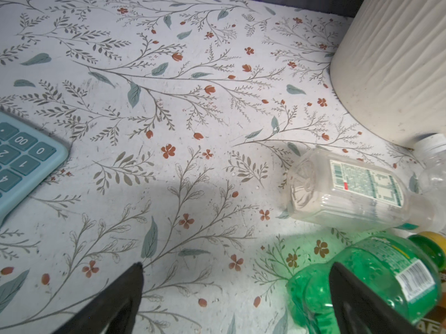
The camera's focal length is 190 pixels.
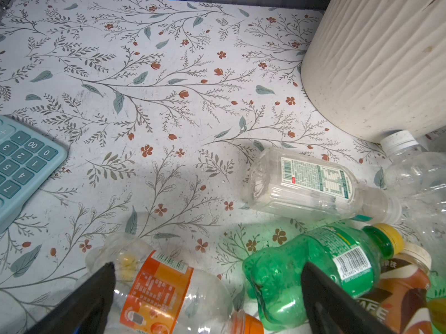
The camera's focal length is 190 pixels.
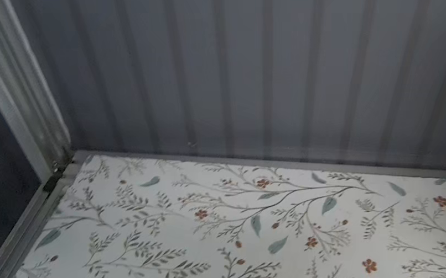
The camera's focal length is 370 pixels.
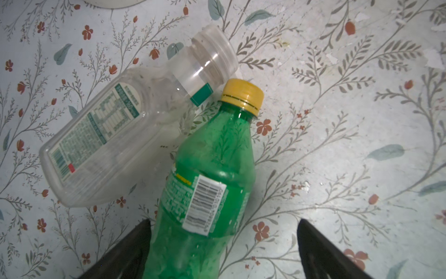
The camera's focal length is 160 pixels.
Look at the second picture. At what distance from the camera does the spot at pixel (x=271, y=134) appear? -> 11.2 in
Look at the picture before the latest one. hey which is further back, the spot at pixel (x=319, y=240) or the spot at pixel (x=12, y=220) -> The spot at pixel (x=12, y=220)
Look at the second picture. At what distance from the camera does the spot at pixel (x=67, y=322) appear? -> 2.4 in
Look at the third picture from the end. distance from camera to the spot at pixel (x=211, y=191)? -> 9.4 in
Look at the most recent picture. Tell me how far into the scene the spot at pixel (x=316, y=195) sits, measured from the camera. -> 5.2 in
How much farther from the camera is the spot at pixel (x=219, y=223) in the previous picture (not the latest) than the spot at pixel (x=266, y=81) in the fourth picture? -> 12.4 in
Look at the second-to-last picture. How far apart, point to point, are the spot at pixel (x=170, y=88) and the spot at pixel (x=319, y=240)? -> 10.7 in
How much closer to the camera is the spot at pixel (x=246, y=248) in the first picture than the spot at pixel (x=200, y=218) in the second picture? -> 1.4 in
